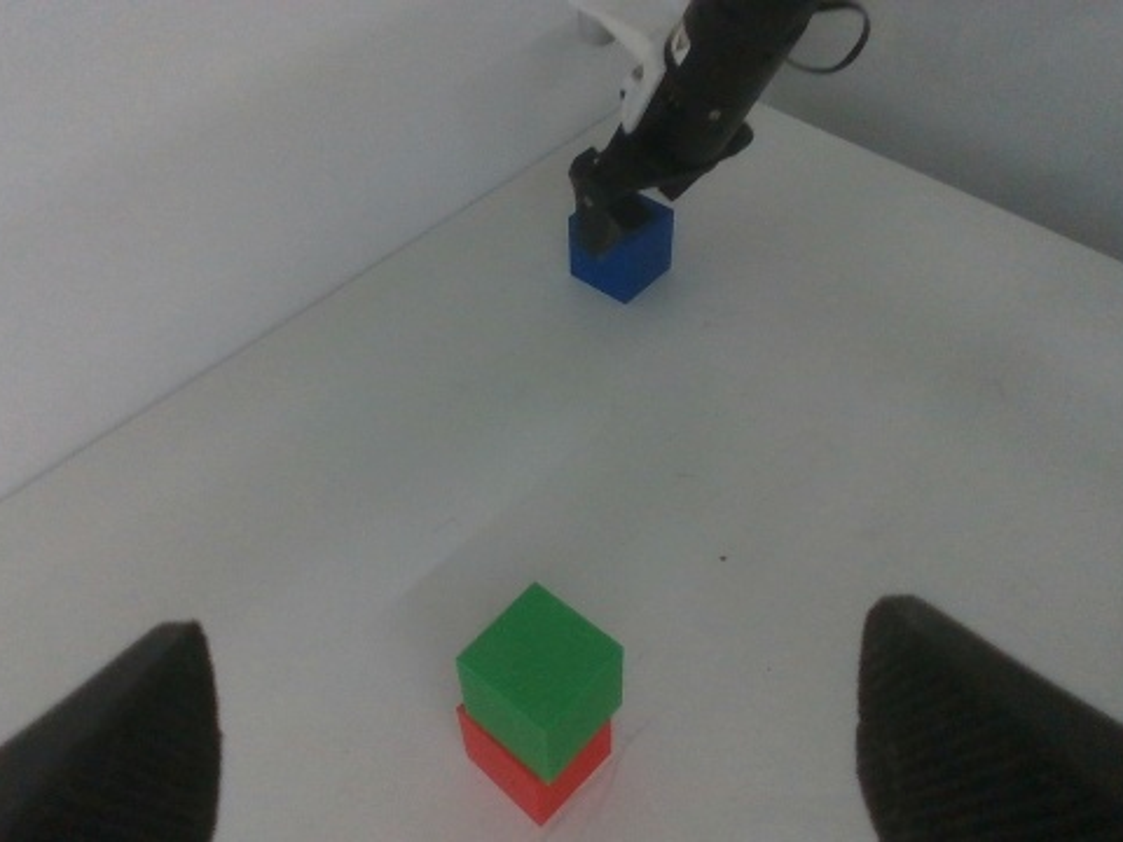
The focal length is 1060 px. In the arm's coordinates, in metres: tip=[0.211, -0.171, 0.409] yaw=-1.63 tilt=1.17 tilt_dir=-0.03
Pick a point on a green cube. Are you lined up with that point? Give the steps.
Green cube: at (541, 665)
Going straight down, the gripper lands: below the picture
Offset right in the picture ≈ -0.018 m
Offset up in the picture ≈ 0.168 m
Picture right, in the arm's axes = (cos(yaw), sin(yaw)) = (cos(-1.63), sin(-1.63)) = (-0.059, -0.998)
Picture up, in the arm's axes = (-sin(yaw), cos(yaw)) = (0.998, -0.059)
Move = offset right * picture right + offset up * picture up = -0.018 * (-0.059, -0.998) + 0.168 * (0.998, -0.059) = (0.169, 0.008) m
Target = tip + move = (0.211, -0.171) + (0.169, 0.008) = (0.380, -0.163) m
Distance to move = sqrt(0.169^2 + 0.008^2) = 0.169 m
Lined up (within 0.02 m)? 0.169 >= 0.02, so no
